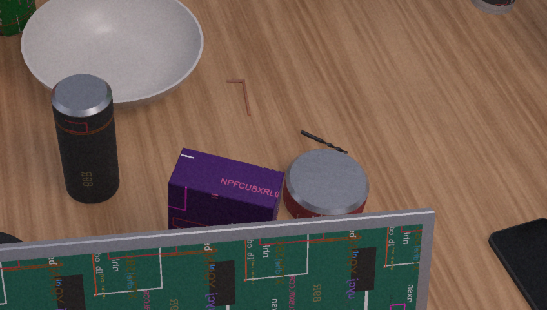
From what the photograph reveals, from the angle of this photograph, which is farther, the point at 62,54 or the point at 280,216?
the point at 62,54

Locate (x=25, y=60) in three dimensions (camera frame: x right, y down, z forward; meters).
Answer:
(-0.261, -0.099, 0.819)

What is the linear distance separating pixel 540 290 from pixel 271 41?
42.8 cm

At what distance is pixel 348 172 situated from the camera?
2.573ft

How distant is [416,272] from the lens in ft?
1.847

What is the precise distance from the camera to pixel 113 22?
0.925m

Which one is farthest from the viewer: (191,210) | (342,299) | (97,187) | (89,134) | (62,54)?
(62,54)

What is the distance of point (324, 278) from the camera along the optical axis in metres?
0.549

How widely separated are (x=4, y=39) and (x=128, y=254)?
49.7 cm

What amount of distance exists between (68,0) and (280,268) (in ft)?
1.656

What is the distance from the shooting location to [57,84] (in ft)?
2.261

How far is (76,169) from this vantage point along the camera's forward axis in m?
0.727

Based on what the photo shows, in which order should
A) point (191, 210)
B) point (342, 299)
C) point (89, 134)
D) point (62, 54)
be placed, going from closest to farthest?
1. point (342, 299)
2. point (191, 210)
3. point (89, 134)
4. point (62, 54)

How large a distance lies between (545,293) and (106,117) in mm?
444

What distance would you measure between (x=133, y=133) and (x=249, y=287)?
345 mm

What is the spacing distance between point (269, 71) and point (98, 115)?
0.290 meters

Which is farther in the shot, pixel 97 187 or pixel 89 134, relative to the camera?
pixel 97 187

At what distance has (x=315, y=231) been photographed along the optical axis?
535mm

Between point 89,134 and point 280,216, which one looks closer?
point 89,134

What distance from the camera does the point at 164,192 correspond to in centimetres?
79.0

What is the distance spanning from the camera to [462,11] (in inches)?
40.52

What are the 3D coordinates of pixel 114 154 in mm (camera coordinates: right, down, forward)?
(-151, -1, 739)

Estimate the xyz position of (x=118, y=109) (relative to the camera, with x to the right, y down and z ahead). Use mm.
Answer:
(-162, -47, 812)
